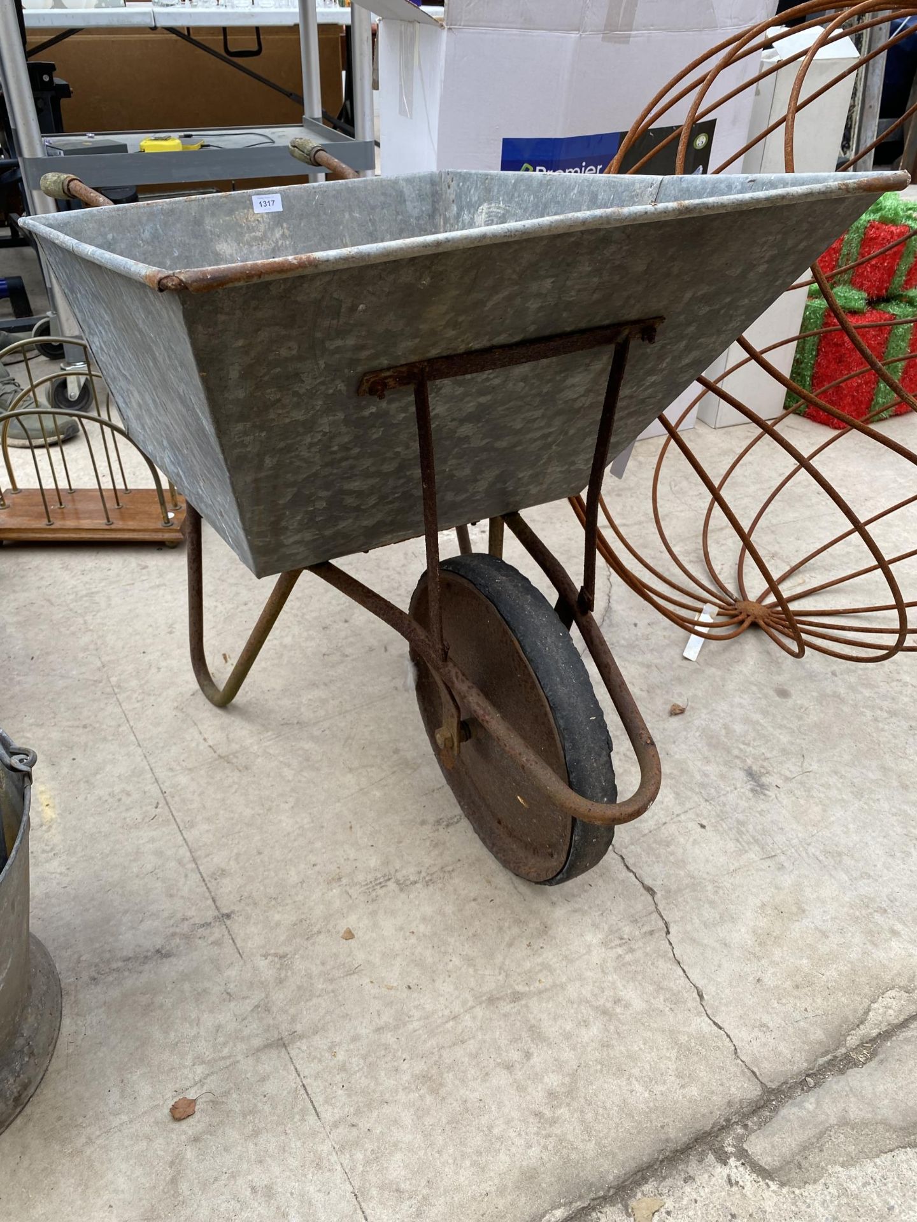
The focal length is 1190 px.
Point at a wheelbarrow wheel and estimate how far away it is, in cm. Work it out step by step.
Pixel: (535, 711)
Edges: (472, 555), (563, 880)
Apparent span = sqrt((563 - 472)**2 + (880 - 555)**2) = 337 px
Real span ~ 37.0 cm
Distance from the camera = focal length * real span / apparent span = 1190 * 37.0 / 337 = 130.7 cm
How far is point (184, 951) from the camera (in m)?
1.329
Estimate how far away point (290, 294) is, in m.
0.882
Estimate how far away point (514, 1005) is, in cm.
128.4
